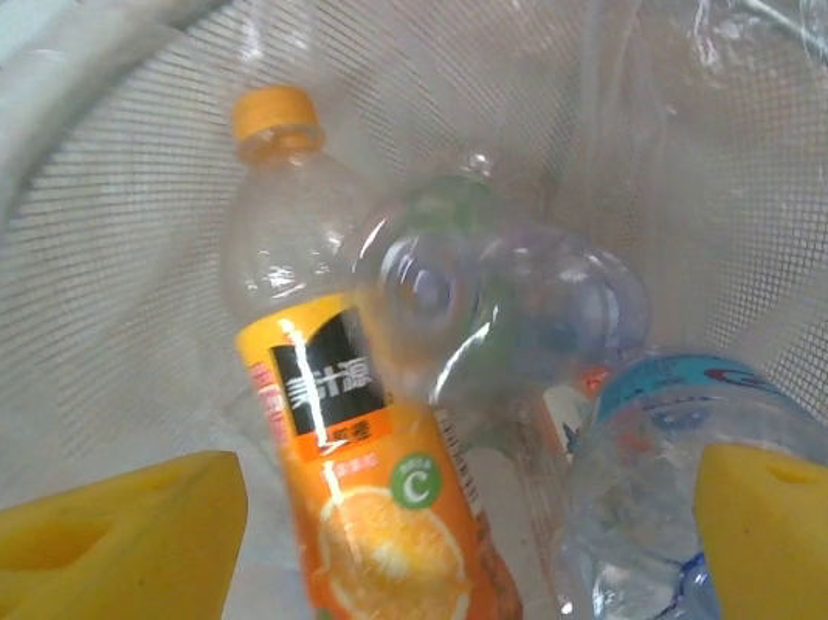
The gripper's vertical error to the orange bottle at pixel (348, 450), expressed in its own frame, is 5.7 cm down.
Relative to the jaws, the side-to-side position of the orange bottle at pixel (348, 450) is 3.3 cm left.
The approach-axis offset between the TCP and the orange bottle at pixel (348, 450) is 6.5 cm.
